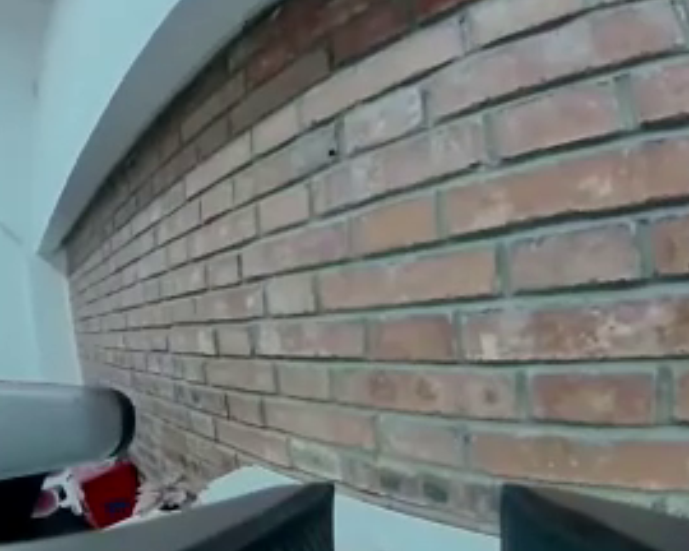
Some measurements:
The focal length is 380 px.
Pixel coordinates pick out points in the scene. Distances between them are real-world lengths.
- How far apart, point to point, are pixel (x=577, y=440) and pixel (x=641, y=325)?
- Around 11.1 centimeters.
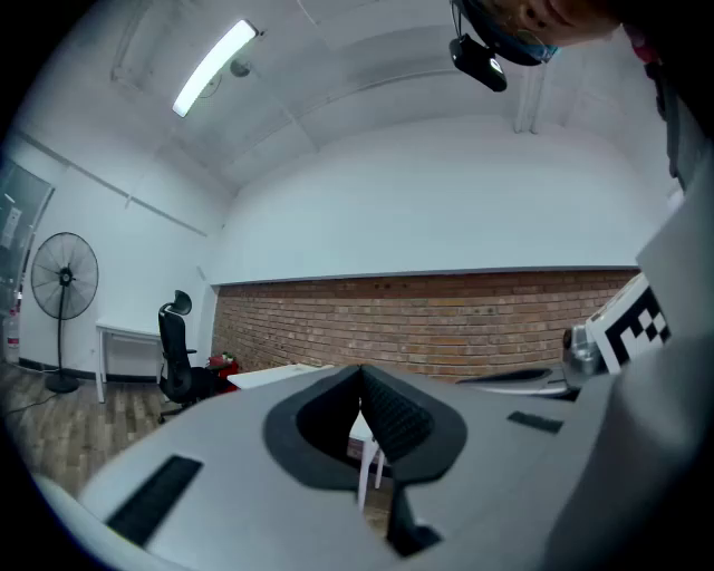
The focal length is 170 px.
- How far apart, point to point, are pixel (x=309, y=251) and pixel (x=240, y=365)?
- Around 142.4 centimeters.
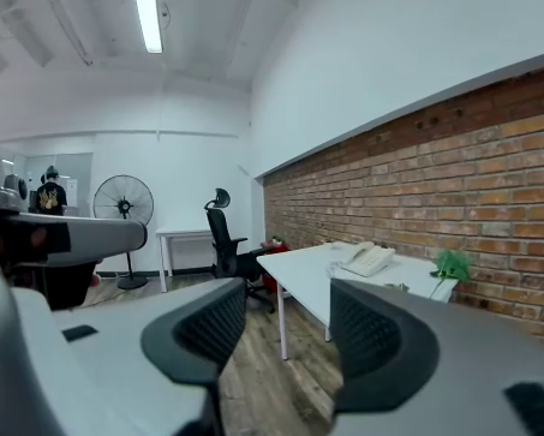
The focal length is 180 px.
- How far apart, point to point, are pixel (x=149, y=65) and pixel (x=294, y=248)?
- Around 340.8 centimeters.
